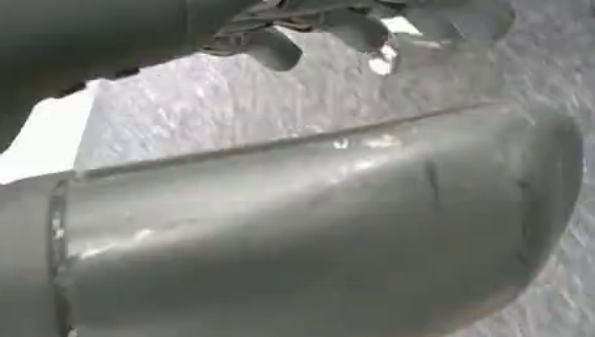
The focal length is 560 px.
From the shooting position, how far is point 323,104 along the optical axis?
984 mm

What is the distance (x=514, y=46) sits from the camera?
0.75m

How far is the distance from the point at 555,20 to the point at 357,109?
0.34 metres

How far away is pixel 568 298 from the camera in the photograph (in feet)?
1.97

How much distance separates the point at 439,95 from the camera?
0.82 m

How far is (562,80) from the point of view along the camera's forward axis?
27.01 inches

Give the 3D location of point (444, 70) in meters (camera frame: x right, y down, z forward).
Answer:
(0.223, -0.148, 0.824)

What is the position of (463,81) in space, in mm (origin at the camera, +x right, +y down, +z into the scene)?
(242, -126, 795)

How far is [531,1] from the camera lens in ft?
2.47

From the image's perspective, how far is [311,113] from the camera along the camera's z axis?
995mm

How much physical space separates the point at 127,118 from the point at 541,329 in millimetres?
1118

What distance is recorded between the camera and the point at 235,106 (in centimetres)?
115.2

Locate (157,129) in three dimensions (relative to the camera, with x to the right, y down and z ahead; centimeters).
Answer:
(-31.1, -9.0, 132.2)

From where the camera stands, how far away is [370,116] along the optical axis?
2.952 ft
